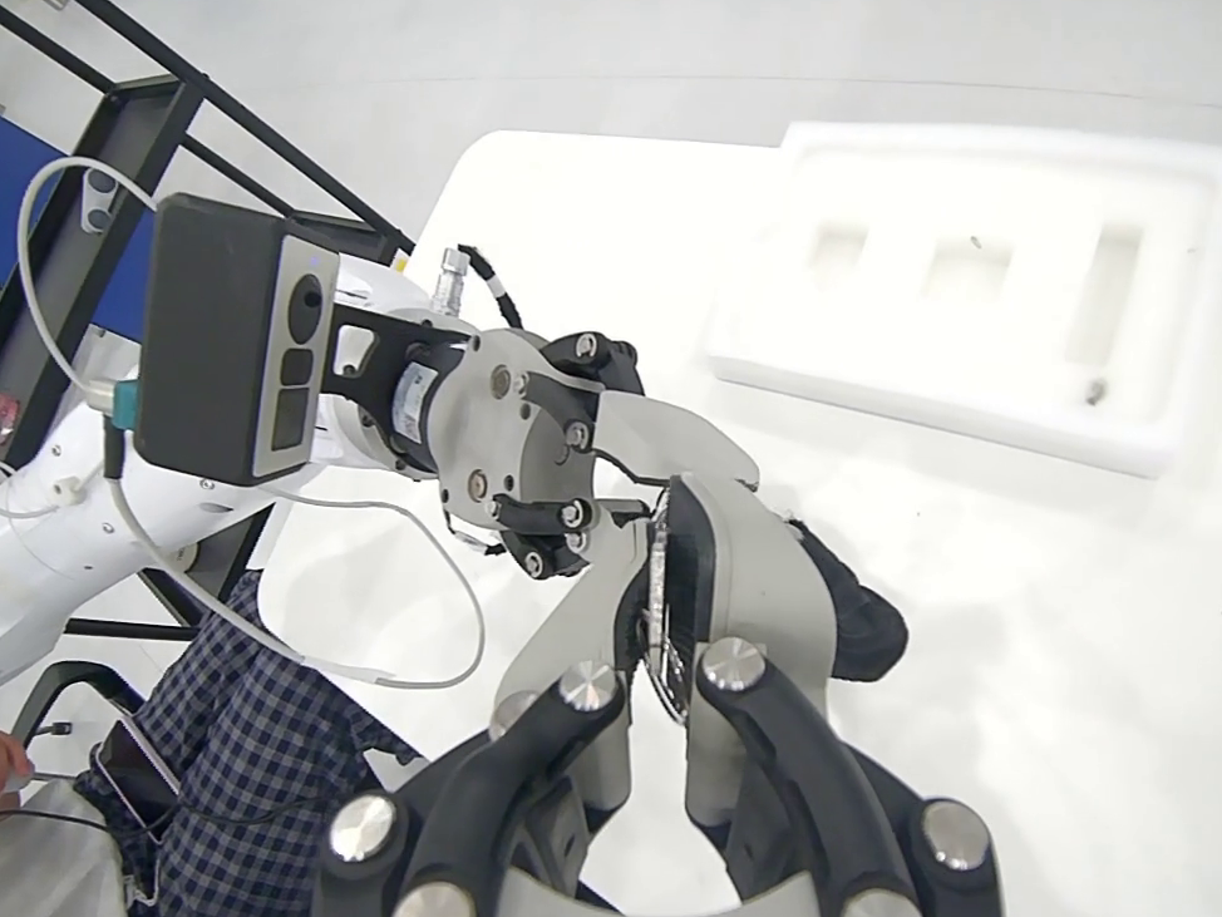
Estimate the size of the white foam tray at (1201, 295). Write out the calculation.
Real span ≈ 28.6 cm
Opposite edges: (780, 219), (1207, 318)
Apparent span = √((1207 − 780)² + (318 − 219)²) = 438 px
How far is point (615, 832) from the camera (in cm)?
43.2
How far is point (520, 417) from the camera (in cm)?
21.1
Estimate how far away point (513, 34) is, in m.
1.703
